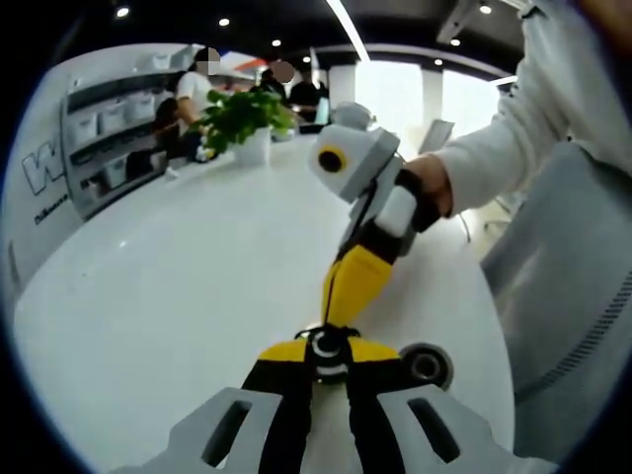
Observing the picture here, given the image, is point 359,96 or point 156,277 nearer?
point 156,277

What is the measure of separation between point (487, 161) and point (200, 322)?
1.082ft

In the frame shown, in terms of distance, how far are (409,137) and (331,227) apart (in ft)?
17.257

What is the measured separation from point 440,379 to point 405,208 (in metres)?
0.110

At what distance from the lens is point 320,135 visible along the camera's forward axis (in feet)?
0.569

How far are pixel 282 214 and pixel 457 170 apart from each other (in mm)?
250

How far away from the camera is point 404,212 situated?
0.127 m

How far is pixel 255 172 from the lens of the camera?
1.914ft

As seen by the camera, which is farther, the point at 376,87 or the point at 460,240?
the point at 376,87

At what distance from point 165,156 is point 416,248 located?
2461mm

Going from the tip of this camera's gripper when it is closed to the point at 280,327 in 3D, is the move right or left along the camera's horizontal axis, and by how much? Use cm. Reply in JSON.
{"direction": "left", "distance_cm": 3.7}

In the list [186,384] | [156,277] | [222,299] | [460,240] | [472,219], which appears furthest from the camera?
[472,219]

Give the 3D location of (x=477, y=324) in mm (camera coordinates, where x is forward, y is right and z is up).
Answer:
(137, 135, -72)

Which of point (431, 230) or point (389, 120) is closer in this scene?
point (431, 230)

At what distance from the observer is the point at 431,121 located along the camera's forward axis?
13.121ft

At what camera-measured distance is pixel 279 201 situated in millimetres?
366

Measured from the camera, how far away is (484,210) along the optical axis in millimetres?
2046

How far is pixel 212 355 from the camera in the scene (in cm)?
12.7

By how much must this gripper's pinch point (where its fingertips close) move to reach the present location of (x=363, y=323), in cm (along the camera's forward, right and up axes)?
(3.9, 2.9, -0.6)

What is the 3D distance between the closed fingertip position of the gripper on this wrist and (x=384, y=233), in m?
0.074

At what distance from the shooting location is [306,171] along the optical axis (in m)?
0.547

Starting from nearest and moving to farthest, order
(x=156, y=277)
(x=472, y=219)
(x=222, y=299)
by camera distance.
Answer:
1. (x=222, y=299)
2. (x=156, y=277)
3. (x=472, y=219)

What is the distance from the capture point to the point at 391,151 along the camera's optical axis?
158mm

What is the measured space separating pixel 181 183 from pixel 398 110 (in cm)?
514.1

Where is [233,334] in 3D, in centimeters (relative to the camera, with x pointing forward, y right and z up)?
(14.5, -7.1, -7.4)

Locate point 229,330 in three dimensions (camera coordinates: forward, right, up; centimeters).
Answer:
(14.8, -7.6, -7.2)

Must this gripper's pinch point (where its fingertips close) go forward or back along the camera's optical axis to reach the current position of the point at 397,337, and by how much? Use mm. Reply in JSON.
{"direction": "forward", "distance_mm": 25}
